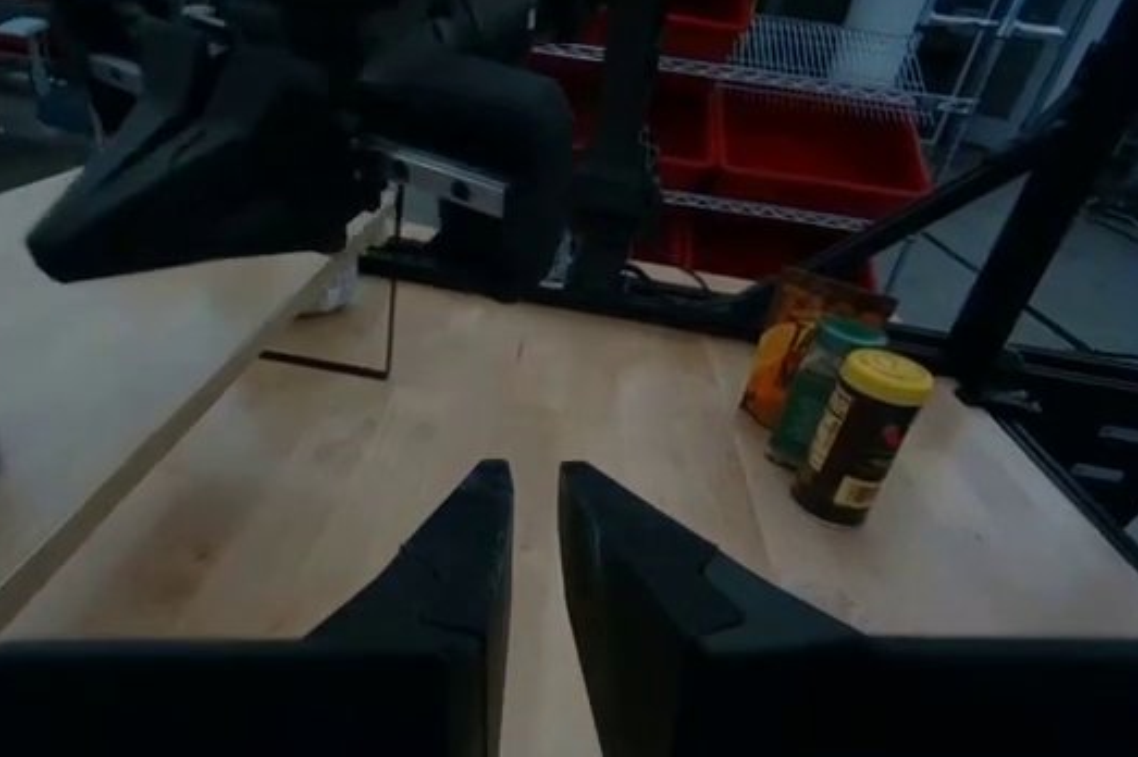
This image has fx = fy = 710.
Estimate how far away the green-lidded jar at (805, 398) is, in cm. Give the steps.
Real size ~ 11.5 cm
Endpoints: (767, 453), (860, 322)
Size in the image = sqrt((860 - 767)**2 + (453 - 322)**2) = 161 px
Depth = focal length * real size / size in the image = 710 * 11.5 / 161 = 50.7 cm
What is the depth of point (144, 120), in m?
0.195
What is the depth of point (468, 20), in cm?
24.6
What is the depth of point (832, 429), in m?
0.448
